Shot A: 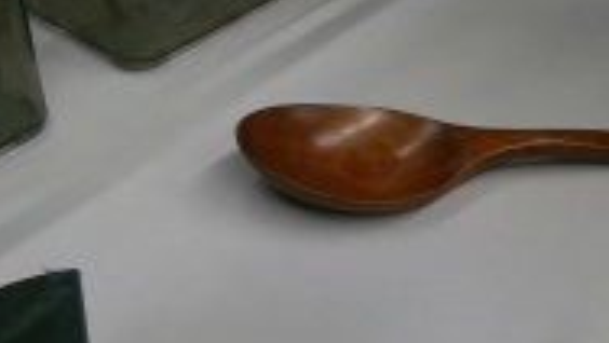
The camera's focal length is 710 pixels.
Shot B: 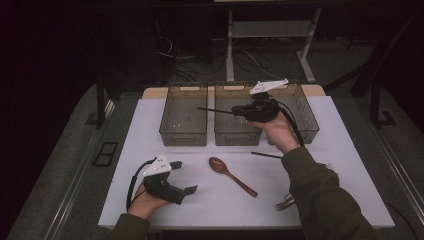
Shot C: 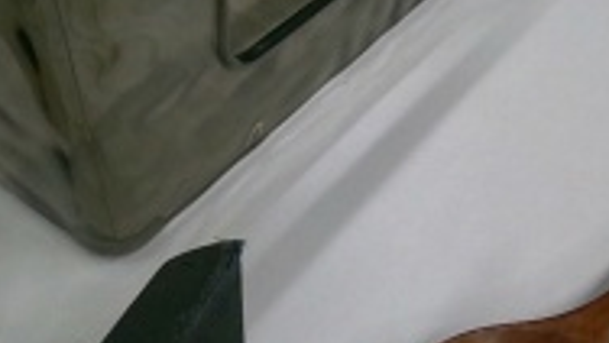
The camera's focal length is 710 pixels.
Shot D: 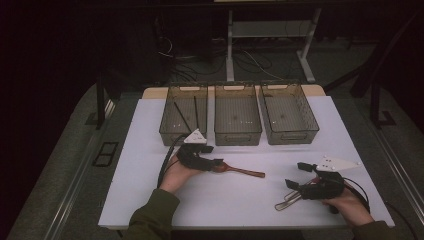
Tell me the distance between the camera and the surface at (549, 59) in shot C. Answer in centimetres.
About 21.2 cm
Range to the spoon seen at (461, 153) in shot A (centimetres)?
About 20.5 cm
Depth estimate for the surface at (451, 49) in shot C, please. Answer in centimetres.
About 21.1 cm
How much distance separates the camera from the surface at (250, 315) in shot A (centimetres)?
About 17.1 cm
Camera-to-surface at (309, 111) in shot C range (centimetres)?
About 18.9 cm
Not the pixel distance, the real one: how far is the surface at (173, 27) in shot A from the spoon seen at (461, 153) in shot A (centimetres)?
About 10.4 cm
